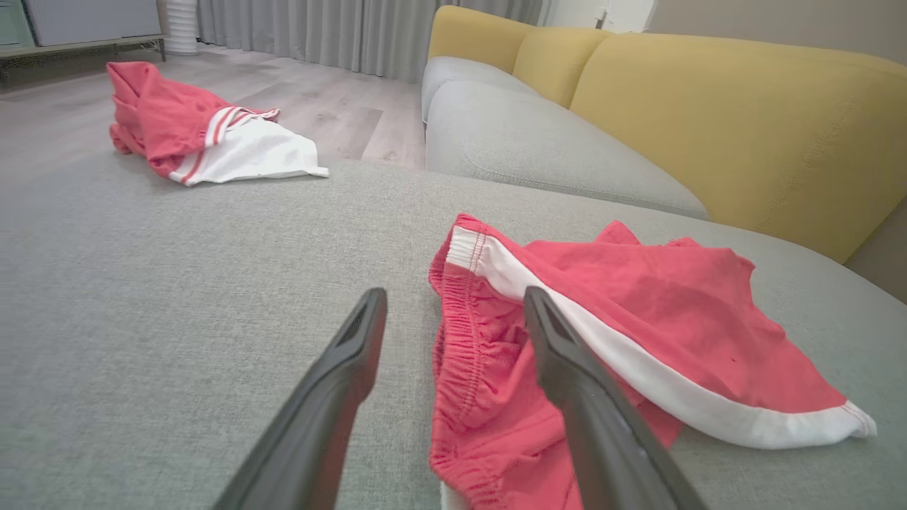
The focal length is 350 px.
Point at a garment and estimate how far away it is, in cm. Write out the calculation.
Pixel: (209, 140)
Edge pixels: (116, 105), (305, 174)
Size in pixels = sqrt((305 - 116)^2 + (174 - 105)^2) = 201 px
Physical size ≈ 17.0 cm
Distance from the camera = focal length * physical size / size in pixels = 350 * 17.0 / 201 = 29.6 cm
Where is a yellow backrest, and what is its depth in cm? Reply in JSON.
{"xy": [767, 121], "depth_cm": 66.8}
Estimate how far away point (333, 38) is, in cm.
309.7
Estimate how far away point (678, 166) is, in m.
0.871
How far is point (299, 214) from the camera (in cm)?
27.7
